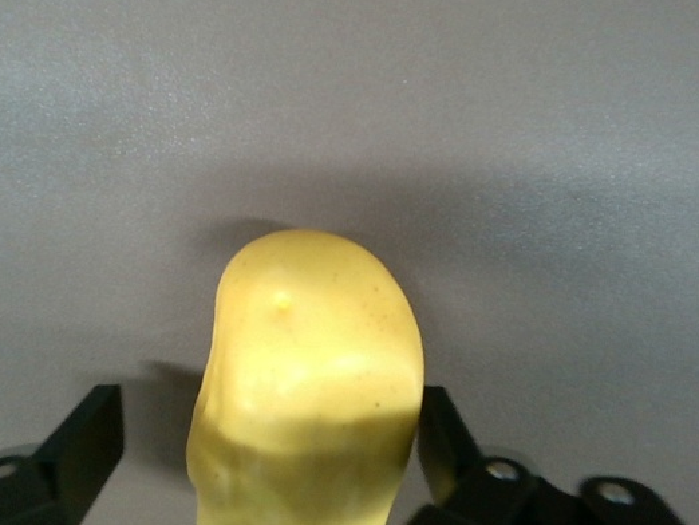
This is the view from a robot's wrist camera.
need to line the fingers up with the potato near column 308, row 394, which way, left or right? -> right
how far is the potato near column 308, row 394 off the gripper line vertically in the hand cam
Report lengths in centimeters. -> up 2.7 cm
